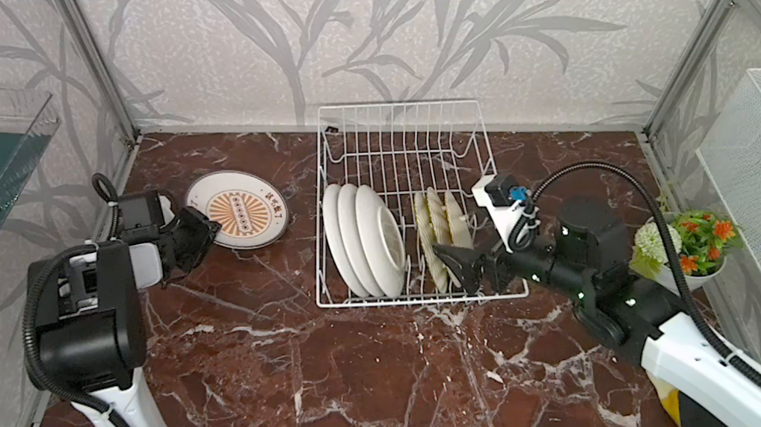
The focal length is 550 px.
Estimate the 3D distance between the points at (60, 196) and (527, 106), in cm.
98.1
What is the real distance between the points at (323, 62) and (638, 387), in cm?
82.4
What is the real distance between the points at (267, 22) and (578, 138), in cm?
71.9
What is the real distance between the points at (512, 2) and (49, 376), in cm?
93.9
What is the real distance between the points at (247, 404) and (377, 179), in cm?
48.5
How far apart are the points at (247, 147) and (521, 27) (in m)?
0.626
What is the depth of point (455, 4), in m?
1.050
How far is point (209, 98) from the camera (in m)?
1.215
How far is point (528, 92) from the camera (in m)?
1.215
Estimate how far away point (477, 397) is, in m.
0.867
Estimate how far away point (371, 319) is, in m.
0.950
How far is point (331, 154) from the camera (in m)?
1.168
